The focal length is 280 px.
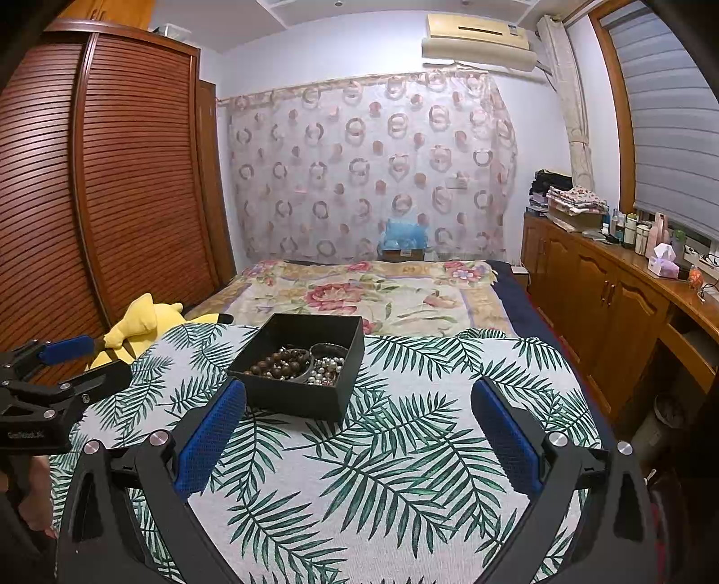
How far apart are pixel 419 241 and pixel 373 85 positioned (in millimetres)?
1288

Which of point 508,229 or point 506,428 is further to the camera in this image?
point 508,229

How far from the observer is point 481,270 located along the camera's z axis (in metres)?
1.34

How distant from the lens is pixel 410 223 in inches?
81.05

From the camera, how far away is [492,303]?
1.05m

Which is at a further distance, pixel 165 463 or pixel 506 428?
pixel 506 428

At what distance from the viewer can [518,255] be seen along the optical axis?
1990 mm

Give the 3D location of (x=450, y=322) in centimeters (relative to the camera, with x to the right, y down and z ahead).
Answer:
(33.0, 6.8, 95.4)

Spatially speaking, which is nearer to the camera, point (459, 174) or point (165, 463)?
point (165, 463)

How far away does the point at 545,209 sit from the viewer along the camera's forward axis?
155.7cm

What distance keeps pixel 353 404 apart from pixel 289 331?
0.472 ft

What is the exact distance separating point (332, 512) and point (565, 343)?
1.70m

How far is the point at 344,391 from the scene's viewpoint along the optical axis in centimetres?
27.6

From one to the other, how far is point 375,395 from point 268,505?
169 mm

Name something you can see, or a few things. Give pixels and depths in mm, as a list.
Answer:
- box (299, 395): 260 mm

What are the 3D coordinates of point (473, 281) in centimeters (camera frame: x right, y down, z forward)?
(55.8, -10.3, 125.7)

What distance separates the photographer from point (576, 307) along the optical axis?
119.7 cm

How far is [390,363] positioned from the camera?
1.157 feet
